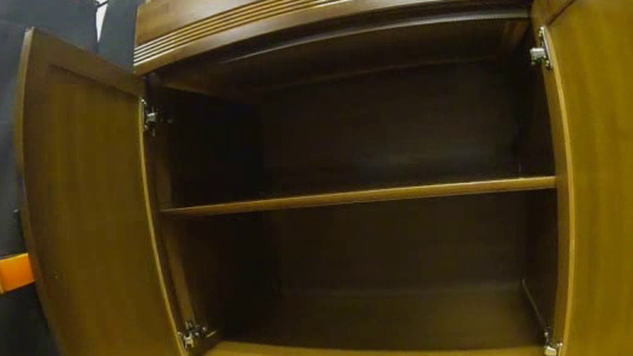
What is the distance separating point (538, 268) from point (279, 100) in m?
0.69

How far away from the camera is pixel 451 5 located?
1.325ft

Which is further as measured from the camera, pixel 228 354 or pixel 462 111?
pixel 462 111

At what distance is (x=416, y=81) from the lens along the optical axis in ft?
2.63

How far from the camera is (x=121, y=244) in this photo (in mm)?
471

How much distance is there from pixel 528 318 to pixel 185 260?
62.0 centimetres

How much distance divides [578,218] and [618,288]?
112mm

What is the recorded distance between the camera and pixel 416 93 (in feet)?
2.64

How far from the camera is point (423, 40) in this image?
20.40 inches

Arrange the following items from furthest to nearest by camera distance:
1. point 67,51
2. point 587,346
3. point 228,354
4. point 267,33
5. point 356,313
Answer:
point 356,313 → point 228,354 → point 267,33 → point 67,51 → point 587,346

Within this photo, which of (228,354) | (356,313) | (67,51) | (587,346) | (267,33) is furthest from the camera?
(356,313)

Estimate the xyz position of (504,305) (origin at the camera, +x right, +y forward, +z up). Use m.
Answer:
(0.373, 0.670, -0.281)

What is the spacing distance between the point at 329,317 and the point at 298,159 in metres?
0.41

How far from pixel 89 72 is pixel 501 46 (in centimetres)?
62.4

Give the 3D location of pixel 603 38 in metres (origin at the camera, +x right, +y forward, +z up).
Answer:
(0.214, 0.221, 0.131)

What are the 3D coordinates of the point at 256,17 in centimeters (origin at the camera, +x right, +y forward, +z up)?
(-8.3, 48.2, 24.7)

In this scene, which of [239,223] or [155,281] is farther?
[239,223]

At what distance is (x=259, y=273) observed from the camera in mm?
869

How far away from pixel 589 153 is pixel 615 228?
0.09m

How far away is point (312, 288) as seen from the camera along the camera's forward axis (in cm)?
93.1

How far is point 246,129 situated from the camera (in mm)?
865

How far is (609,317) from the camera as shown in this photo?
24.0cm

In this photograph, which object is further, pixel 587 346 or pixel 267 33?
pixel 267 33
